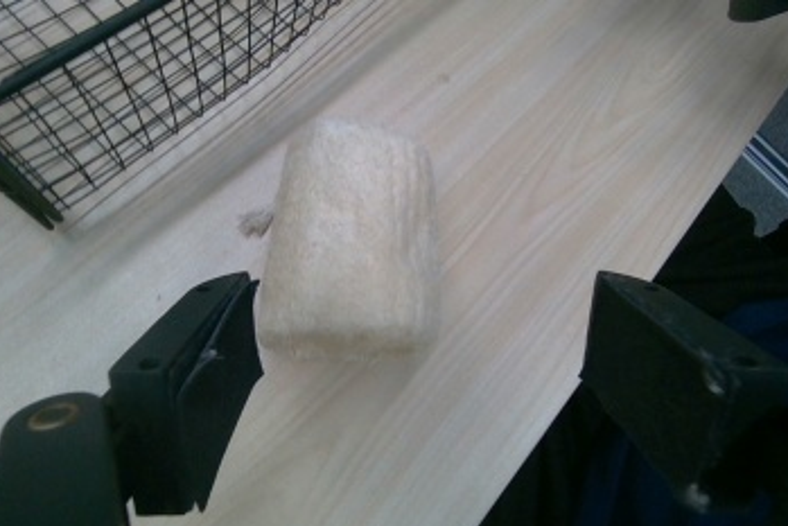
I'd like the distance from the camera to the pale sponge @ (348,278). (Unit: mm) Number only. 153
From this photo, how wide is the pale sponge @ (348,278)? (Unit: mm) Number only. 56
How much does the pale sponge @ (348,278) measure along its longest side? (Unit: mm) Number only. 80
